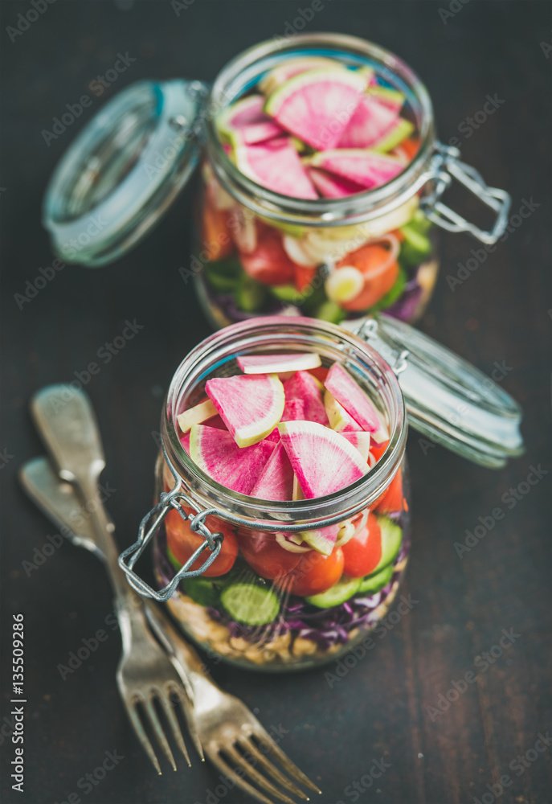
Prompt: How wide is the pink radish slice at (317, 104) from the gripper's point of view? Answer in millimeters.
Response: Approx. 42 millimeters

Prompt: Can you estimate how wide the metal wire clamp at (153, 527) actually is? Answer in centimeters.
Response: Approx. 3.0 centimeters

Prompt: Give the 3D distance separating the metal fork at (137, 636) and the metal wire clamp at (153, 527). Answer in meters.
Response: Approx. 0.078 meters

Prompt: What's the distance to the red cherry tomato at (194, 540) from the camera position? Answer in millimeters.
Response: Approx. 504 millimeters

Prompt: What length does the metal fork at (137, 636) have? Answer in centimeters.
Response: Approx. 17.5 centimeters

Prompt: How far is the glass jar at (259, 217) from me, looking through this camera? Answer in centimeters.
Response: Approx. 57.5 centimeters

